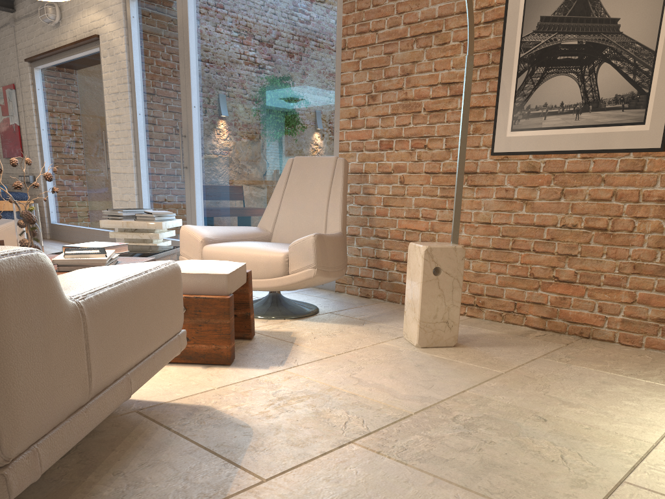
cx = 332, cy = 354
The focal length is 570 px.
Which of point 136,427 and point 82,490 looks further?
point 136,427

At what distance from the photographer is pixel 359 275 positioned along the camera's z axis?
166 inches

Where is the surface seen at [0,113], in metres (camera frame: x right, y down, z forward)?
(-4.85, -3.53, 8.27)

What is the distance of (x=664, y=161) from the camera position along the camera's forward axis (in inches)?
109

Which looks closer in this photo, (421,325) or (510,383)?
(510,383)

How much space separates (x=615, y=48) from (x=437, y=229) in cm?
134

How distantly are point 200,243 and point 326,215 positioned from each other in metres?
0.86

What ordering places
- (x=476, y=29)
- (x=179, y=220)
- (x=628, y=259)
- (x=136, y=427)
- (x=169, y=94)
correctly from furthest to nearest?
1. (x=169, y=94)
2. (x=179, y=220)
3. (x=476, y=29)
4. (x=628, y=259)
5. (x=136, y=427)

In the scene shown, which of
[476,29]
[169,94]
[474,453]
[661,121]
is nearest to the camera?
[474,453]

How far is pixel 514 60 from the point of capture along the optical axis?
3139mm

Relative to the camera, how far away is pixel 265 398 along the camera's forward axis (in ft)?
7.06

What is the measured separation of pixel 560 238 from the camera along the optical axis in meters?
3.17

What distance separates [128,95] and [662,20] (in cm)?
505

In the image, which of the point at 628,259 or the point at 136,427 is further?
the point at 628,259

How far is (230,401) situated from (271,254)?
1.34m

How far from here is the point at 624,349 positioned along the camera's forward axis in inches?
117

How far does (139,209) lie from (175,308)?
3067 mm

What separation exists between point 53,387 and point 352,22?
3.63m

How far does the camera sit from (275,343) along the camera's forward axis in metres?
2.92

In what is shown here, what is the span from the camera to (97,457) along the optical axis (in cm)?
165

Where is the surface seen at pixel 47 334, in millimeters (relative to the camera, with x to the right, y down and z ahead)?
(-569, -40, 1128)

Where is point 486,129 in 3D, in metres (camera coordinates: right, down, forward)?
(0.91, -1.33, 3.35)

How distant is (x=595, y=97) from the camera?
2.90 metres
